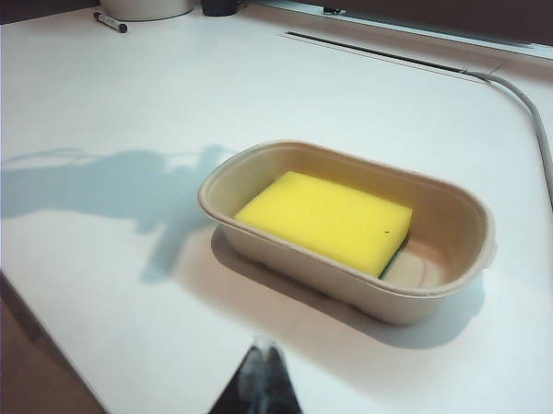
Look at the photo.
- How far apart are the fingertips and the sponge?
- 178 mm.
